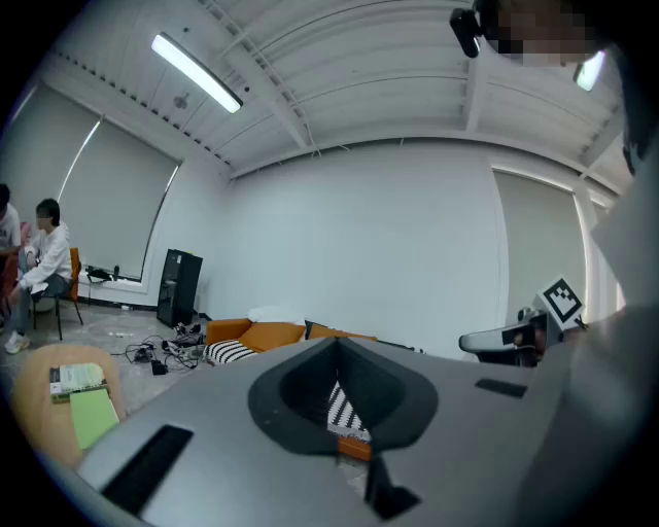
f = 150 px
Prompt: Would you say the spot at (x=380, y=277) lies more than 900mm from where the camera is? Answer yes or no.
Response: Yes.

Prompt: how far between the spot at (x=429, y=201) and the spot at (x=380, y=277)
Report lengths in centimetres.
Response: Looks like 84.0cm.

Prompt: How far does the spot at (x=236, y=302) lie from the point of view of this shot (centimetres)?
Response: Around 187.4cm.

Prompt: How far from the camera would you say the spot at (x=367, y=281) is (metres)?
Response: Roughly 1.301m.

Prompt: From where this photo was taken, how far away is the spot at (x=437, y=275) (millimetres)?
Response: Depth: 1094mm.

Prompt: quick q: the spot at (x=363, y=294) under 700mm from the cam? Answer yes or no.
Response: No.

